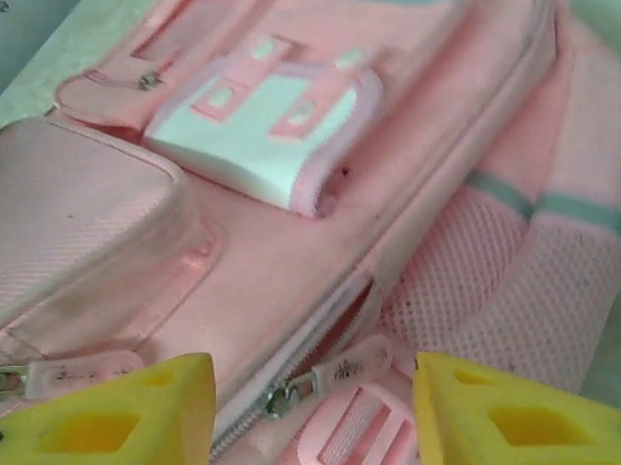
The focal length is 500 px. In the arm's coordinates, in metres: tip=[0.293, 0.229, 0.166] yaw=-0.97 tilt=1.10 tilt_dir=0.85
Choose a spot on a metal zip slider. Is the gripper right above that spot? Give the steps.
Metal zip slider: pixel (363, 362)
Where the gripper would land: (473, 459)
Offset right in the picture ≈ -0.018 m
Offset up in the picture ≈ 0.023 m
Picture right, in the arm's axes = (cos(yaw), sin(yaw)) = (cos(-0.97), sin(-0.97)) = (0.565, -0.825)
Picture up, in the arm's axes = (-sin(yaw), cos(yaw)) = (0.825, 0.565)
Move = offset right × picture right + offset up × picture up = -0.018 × (0.565, -0.825) + 0.023 × (0.825, 0.565) = (0.009, 0.028) m
New position = tip + move = (0.293, 0.229) + (0.009, 0.028) = (0.302, 0.257) m
Distance to move = √(0.009² + 0.028²) = 0.029 m
Lined up (within 0.02 m)? 0.029 ≥ 0.02, so no
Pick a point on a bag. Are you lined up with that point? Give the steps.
Bag: pixel (343, 161)
Where the gripper would land: (473, 459)
Offset right in the picture ≈ -0.016 m
Offset up in the picture ≈ 0.097 m
Picture right, in the arm's axes = (cos(yaw), sin(yaw)) = (cos(-0.97), sin(-0.97)) = (0.565, -0.825)
Picture up, in the arm's axes = (-sin(yaw), cos(yaw)) = (0.825, 0.565)
Move = offset right × picture right + offset up × picture up = -0.016 × (0.565, -0.825) + 0.097 × (0.825, 0.565) = (0.071, 0.068) m
New position = tip + move = (0.293, 0.229) + (0.071, 0.068) = (0.364, 0.297) m
Distance to move = √(0.071² + 0.068²) = 0.098 m
Lined up (within 0.02 m)? 0.098 ≥ 0.02, so no
